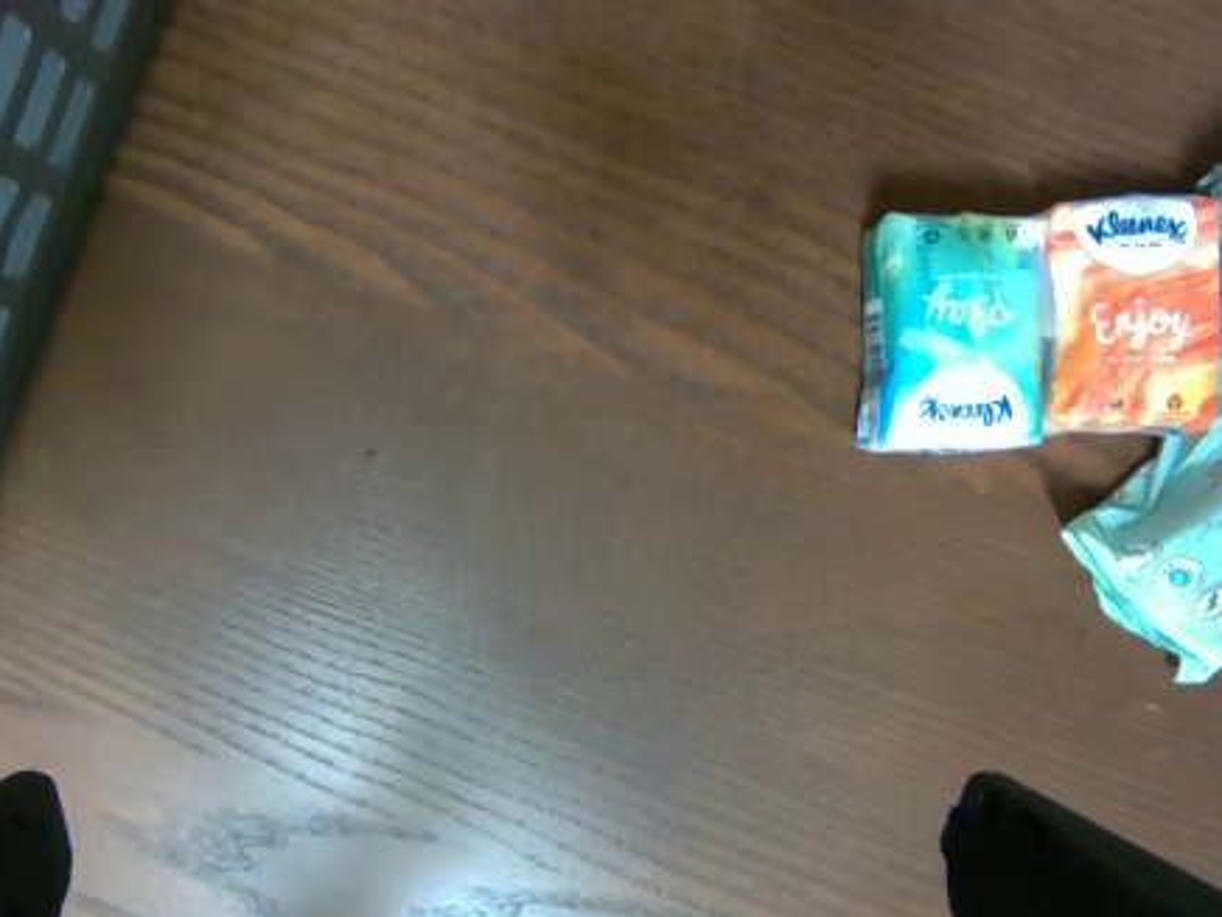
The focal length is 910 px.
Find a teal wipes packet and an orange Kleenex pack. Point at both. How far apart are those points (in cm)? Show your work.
Teal wipes packet: pixel (1184, 548), depth ≈ 28.3 cm
Orange Kleenex pack: pixel (1136, 242), depth ≈ 28.0 cm
Offset in the image plane ≈ 9.7 cm
Depth offset = 28.3 - 28.0 = 0.3 cm
Total distance = √(offset in the image plane² + depth offset²) = √(9.7² + 0.3²) = 9.7 cm
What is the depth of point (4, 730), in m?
0.340
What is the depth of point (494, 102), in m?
0.314
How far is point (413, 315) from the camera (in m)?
0.321
